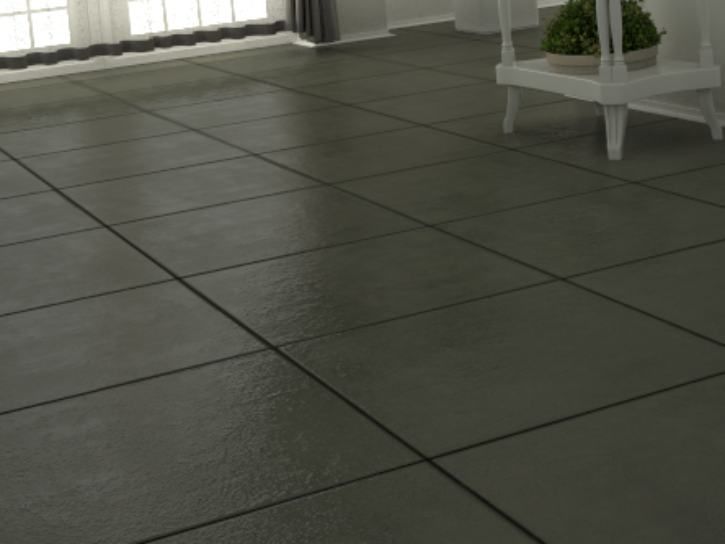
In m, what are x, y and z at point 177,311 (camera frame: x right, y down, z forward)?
(-0.37, 0.07, 2.98)

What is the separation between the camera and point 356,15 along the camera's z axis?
719 centimetres

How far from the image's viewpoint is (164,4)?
22.0 feet

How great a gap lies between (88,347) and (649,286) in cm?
107

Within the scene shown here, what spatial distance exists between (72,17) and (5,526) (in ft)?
15.7

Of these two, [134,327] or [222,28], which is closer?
[134,327]

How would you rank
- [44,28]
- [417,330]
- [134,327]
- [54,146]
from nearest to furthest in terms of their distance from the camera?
1. [417,330]
2. [134,327]
3. [54,146]
4. [44,28]

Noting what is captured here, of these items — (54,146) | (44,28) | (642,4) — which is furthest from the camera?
(44,28)

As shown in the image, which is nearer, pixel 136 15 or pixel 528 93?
pixel 528 93

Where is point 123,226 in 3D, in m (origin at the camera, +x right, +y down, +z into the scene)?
(-0.61, -0.12, 3.75)

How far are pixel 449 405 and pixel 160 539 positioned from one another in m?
0.54

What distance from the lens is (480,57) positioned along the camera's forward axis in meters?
6.17

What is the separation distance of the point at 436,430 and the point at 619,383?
12.6 inches

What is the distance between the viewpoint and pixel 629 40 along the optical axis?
4.07 m

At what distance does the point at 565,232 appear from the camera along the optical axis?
3262 mm

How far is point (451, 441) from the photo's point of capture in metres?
2.20

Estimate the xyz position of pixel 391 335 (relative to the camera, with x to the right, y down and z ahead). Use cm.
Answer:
(5, 11, 270)

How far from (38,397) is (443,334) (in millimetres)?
711

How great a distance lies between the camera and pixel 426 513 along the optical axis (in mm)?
1984

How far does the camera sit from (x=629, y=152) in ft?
13.2

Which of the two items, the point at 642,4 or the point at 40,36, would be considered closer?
the point at 642,4

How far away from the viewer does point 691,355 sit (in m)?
2.44

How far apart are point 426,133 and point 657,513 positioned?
2.78 meters
